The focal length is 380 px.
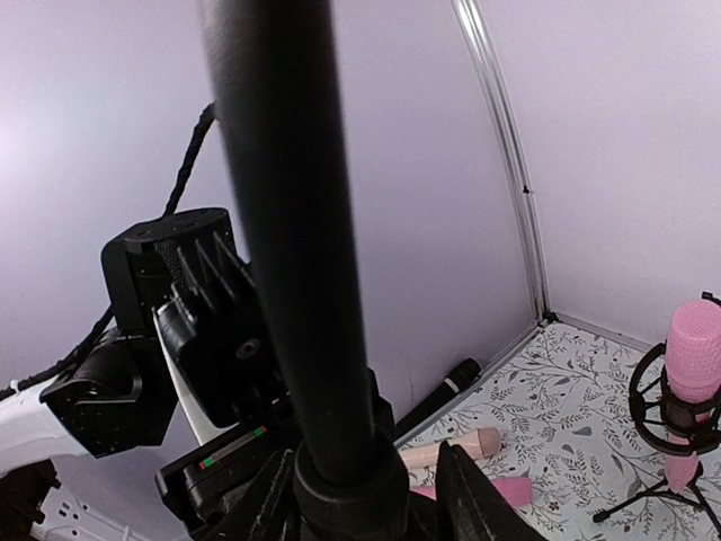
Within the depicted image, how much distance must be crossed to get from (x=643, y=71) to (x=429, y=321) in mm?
540

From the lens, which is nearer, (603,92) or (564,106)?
(603,92)

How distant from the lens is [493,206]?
27.08 inches

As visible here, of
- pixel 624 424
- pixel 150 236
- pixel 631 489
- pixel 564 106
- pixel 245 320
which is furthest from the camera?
pixel 564 106

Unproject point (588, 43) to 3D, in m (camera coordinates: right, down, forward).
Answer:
(0.336, -0.334, 0.433)

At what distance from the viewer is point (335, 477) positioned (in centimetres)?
5.8

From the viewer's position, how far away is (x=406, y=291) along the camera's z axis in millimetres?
634

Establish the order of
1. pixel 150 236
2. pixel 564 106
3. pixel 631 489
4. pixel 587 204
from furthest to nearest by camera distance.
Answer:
pixel 587 204 > pixel 564 106 > pixel 631 489 > pixel 150 236

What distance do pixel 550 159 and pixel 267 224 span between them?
700mm

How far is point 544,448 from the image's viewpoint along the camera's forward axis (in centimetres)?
48.8

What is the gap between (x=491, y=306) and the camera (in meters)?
0.737

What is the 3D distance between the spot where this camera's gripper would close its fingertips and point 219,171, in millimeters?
448

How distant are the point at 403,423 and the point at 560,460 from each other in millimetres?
299

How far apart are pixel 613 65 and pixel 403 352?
0.579m

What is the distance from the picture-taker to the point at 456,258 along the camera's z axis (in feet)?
2.197

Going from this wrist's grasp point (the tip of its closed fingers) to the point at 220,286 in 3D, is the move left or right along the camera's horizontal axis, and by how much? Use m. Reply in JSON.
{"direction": "left", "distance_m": 0.033}

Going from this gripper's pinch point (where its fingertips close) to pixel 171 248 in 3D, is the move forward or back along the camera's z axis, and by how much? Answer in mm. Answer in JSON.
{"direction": "forward", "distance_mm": 69}

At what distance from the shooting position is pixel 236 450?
0.124m

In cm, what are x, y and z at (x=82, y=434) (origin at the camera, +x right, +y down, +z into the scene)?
(-17.3, 10.3, 17.9)

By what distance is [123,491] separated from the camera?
17.94 inches

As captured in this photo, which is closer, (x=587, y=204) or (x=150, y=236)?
(x=150, y=236)

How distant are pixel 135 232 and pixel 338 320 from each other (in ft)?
0.585

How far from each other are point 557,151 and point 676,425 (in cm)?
52.6

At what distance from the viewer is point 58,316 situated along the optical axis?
391 millimetres

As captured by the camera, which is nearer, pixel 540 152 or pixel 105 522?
pixel 105 522

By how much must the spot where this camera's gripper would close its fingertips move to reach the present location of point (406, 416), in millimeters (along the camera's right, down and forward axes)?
(82, 227, 593)

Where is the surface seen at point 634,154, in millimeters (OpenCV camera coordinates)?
(414, -172, 463)
